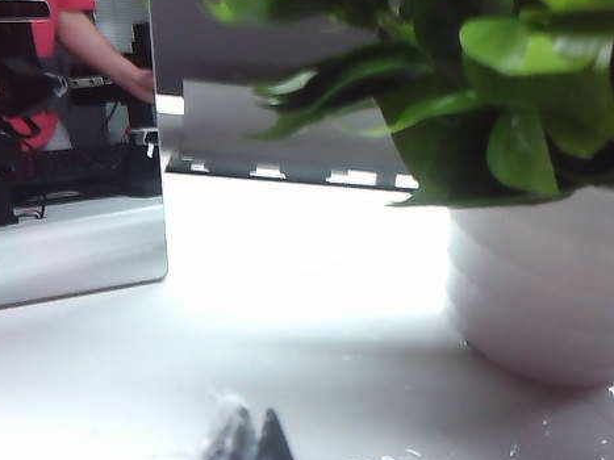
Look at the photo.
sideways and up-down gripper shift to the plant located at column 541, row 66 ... right by 7.1 centimetres, then up by 3.0 centimetres
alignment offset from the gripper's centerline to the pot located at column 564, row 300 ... right by 13.1 centimetres, then down by 10.8 centimetres
